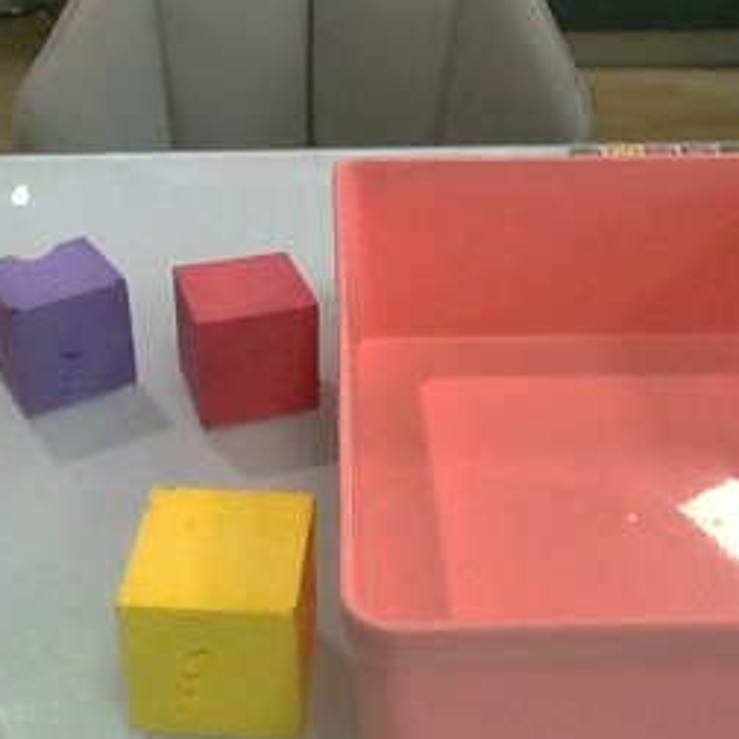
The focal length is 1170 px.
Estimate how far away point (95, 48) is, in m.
0.99
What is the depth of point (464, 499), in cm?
51.8
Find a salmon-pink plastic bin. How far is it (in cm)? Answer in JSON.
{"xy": [667, 417], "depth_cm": 56.6}
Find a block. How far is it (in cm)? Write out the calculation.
Location: (218, 579)
Endpoints: (209, 733), (223, 490)
Span in pixels = √((223 - 209)² + (733 - 490)²) = 243 px
Physical span ≈ 8.4 cm
Depth = focal length × physical span / span in pixels = 1170 × 8.4 / 243 = 40.4 cm
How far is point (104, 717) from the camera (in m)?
0.42
